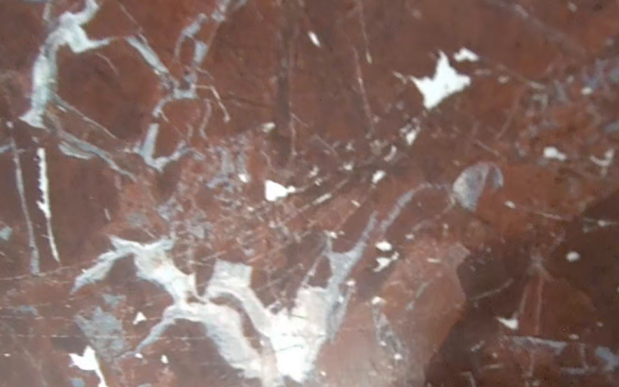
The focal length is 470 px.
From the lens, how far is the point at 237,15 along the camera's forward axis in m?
0.132

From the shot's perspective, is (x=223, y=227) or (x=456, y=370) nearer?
(x=456, y=370)

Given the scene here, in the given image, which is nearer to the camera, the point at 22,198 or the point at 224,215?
the point at 224,215

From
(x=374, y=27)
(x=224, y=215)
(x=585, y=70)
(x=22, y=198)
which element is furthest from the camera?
(x=22, y=198)

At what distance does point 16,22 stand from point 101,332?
0.286 feet

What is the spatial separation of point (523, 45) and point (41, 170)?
0.473 ft

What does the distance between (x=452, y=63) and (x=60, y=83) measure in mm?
114

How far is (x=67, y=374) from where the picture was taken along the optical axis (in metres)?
0.173

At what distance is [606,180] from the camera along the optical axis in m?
0.090

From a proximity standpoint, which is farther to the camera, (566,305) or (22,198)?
(22,198)

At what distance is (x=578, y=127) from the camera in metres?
0.092

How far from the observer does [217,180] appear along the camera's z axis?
0.138 metres

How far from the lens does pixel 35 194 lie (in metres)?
0.171

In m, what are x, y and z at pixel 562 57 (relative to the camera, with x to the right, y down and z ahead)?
(0.053, -0.028, 0.094)

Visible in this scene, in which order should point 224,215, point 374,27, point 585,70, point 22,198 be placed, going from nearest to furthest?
1. point 585,70
2. point 374,27
3. point 224,215
4. point 22,198

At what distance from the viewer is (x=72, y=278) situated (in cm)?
16.8

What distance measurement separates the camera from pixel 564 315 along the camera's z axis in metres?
0.095

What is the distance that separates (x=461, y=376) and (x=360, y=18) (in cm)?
8.4

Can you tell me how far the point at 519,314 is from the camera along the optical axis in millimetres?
100

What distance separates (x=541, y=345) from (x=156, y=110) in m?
0.117

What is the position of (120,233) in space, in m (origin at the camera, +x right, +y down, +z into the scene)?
(-0.053, 0.012, 0.156)

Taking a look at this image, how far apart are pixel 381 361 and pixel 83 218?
0.099m

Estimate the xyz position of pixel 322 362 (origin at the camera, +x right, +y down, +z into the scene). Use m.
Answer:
(0.004, 0.043, 0.126)
